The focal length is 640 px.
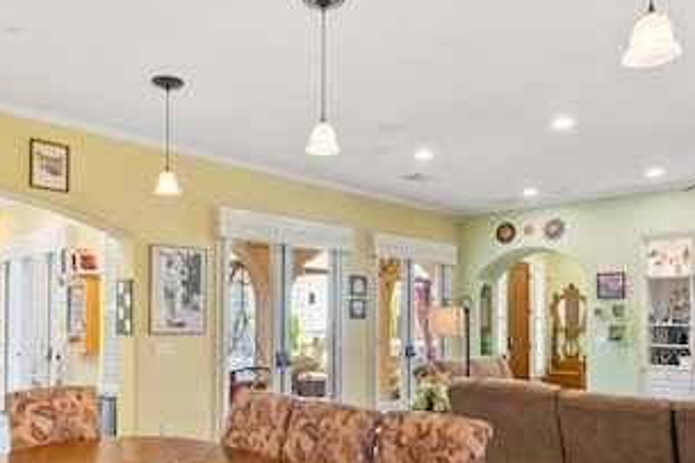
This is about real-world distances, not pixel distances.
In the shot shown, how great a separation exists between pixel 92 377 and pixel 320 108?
136 inches

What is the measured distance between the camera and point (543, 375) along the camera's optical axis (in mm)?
9456

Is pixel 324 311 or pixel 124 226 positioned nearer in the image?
pixel 124 226

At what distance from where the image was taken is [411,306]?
26.4ft

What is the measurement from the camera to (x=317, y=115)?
15.9 feet

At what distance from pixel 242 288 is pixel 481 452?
425 centimetres

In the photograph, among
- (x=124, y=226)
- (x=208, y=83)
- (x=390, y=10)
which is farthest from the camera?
(x=124, y=226)

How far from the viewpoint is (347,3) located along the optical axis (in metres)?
3.19

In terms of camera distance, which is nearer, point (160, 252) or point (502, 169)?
point (160, 252)

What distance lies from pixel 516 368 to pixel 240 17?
768cm

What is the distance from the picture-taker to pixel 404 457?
93.3 inches

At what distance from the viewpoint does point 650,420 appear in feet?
10.9

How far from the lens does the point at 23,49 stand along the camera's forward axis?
3.64 metres

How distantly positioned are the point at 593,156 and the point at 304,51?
3.46 m

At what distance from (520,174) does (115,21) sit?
15.1ft

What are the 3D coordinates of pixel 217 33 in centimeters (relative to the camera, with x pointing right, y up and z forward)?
(-70, 103, 349)

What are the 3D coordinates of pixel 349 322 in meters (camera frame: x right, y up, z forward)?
(0.01, -1.05, 7.14)

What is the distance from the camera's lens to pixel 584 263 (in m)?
7.95

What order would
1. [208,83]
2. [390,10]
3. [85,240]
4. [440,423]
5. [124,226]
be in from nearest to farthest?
[440,423]
[390,10]
[208,83]
[124,226]
[85,240]

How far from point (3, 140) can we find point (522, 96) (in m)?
3.63

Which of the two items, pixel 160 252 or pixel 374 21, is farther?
pixel 160 252

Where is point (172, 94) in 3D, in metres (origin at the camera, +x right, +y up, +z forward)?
(-1.20, 0.91, 4.40)

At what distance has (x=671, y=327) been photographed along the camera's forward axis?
743cm
